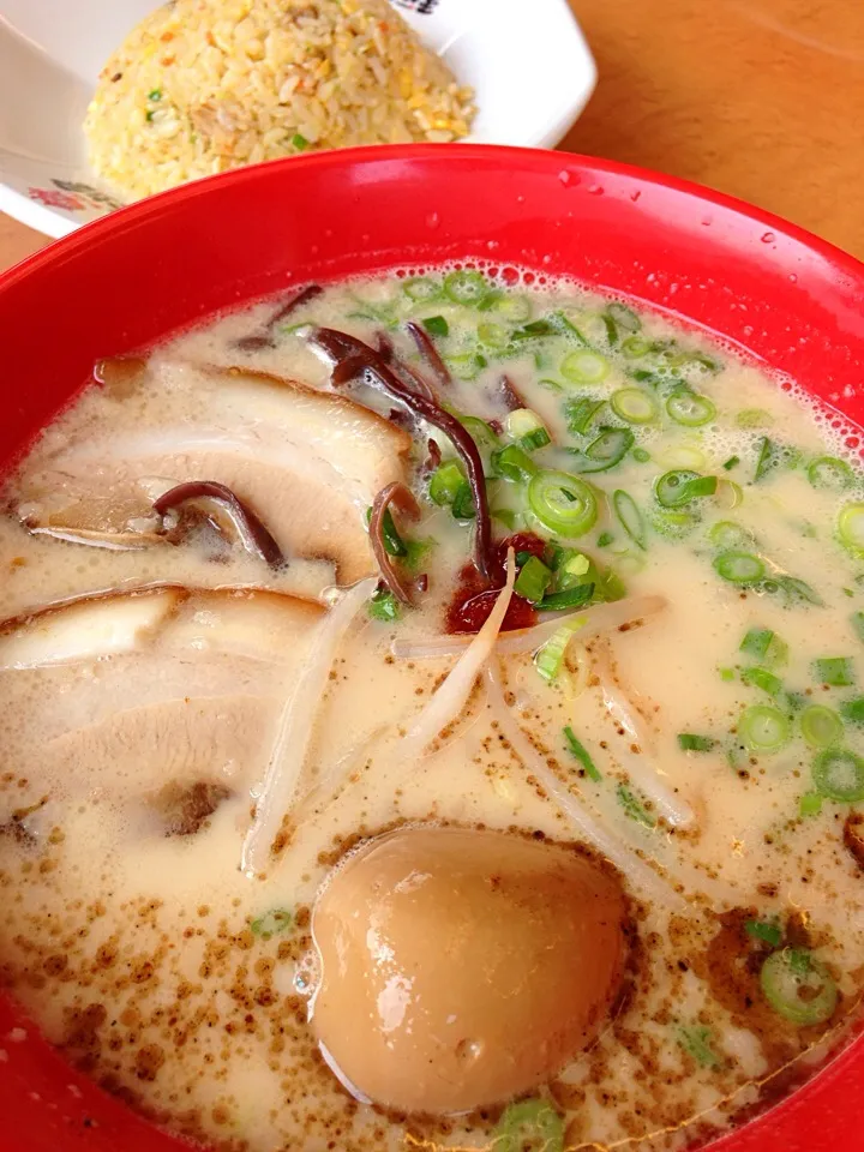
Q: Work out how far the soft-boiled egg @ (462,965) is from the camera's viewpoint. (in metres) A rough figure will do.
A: 0.19m
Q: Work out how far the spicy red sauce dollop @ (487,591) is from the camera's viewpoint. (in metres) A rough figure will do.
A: 0.24m
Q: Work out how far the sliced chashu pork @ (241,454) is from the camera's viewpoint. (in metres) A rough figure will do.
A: 0.25m
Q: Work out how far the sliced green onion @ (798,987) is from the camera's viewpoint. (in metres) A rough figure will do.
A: 0.21m
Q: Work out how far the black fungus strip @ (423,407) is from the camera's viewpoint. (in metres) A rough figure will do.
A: 0.25m
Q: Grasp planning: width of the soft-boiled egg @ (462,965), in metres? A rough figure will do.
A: 0.05m
